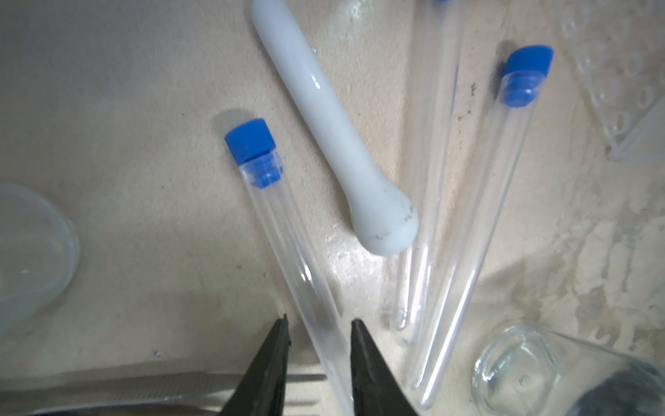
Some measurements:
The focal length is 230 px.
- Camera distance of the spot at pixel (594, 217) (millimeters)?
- Approximately 133 millimeters.
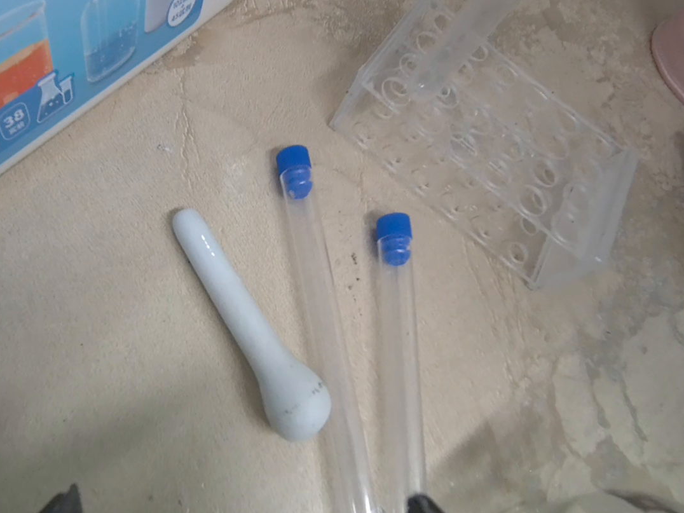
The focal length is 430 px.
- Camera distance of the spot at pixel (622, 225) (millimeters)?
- Approximately 292 millimeters.
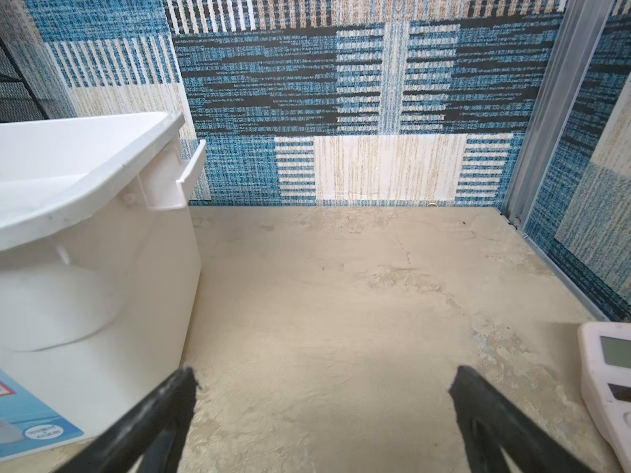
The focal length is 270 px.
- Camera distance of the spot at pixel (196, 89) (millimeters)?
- Approximately 445 millimeters.
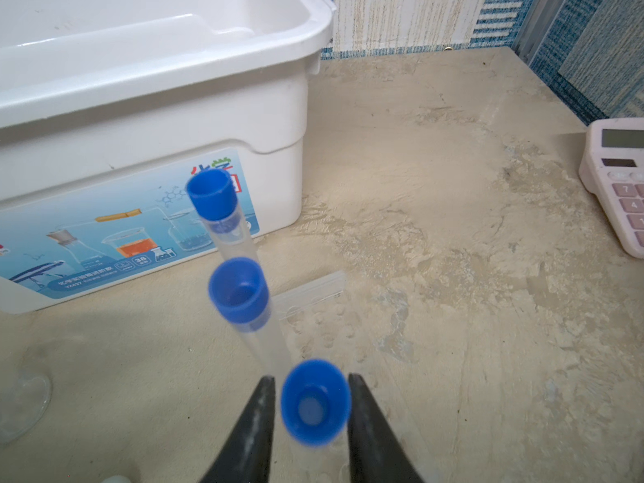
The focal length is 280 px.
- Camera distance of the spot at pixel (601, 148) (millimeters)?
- Approximately 306 millimeters.
